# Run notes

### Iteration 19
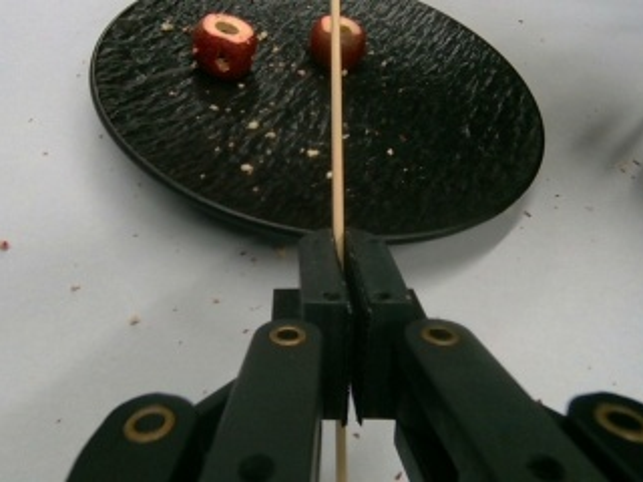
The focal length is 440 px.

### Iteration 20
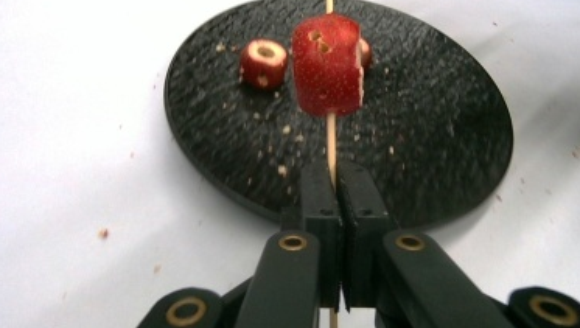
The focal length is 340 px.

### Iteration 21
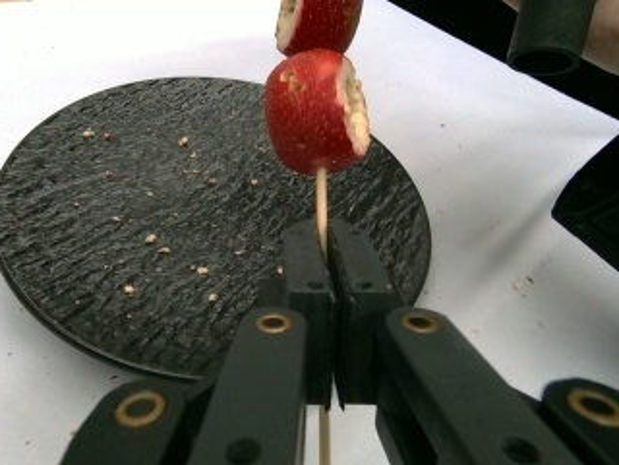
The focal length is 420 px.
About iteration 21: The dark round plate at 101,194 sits 19.7cm from the camera.
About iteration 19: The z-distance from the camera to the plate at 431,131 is 21.0cm.
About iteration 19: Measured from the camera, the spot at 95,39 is 22.7cm away.
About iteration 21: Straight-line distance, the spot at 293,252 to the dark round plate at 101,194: 14.6cm.
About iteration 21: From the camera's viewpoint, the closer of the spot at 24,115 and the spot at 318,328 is the spot at 318,328.
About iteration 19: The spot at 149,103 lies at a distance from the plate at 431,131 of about 12.8cm.
